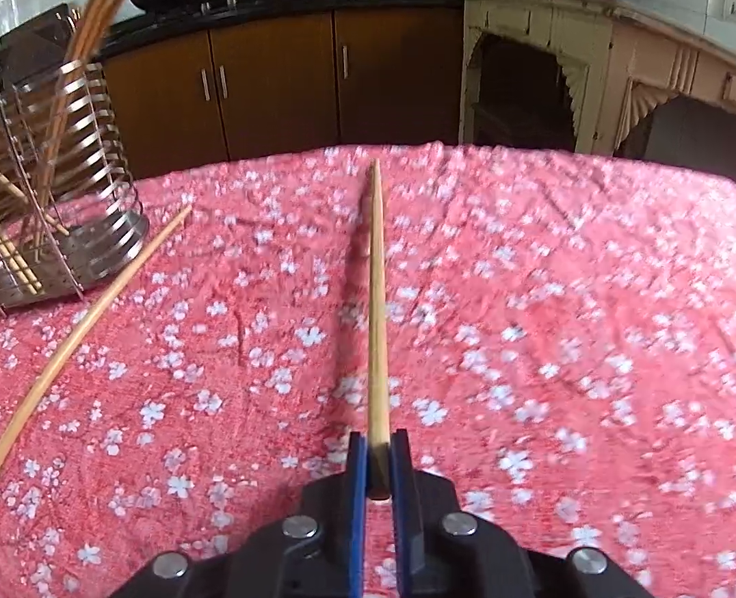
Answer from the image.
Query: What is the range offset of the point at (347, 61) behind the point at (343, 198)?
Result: ~85.1 cm
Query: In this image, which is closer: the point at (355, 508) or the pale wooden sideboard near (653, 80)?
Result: the point at (355, 508)
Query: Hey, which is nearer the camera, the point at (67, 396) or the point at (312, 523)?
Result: the point at (312, 523)
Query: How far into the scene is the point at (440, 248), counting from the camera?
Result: ~22.7 cm
